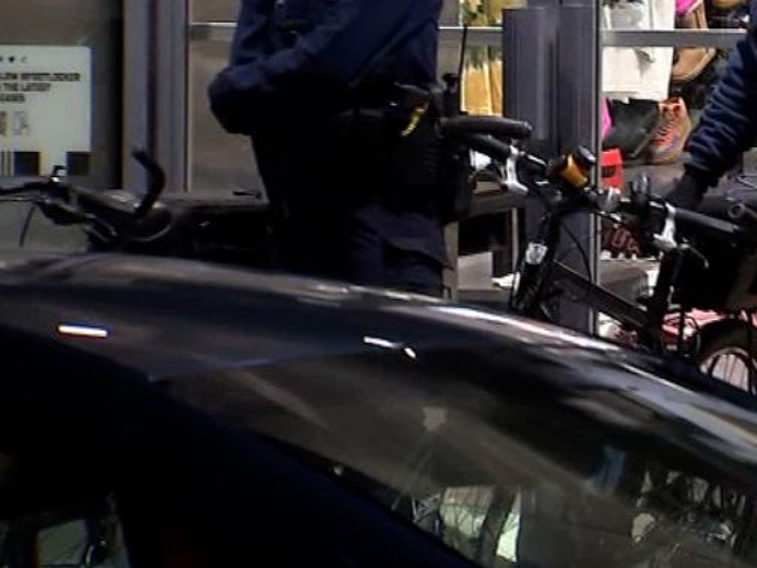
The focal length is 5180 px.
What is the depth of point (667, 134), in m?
13.531
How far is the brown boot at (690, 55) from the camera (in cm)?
1329.7
